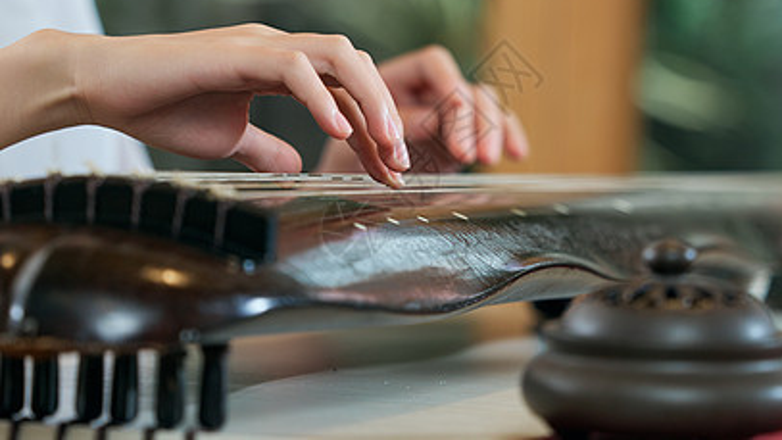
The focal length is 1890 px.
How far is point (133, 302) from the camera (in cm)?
64.6
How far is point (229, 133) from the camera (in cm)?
82.8
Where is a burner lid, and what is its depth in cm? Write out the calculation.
Pixel: (669, 316)
Edges: (552, 325), (771, 319)
Size in pixels = √((771 - 552)² + (325 - 319)²) = 219 px
Real size ≈ 7.8 cm
Depth = focal length × real size / size in pixels = 1890 × 7.8 / 219 = 67.3 cm
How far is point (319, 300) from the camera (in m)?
0.684
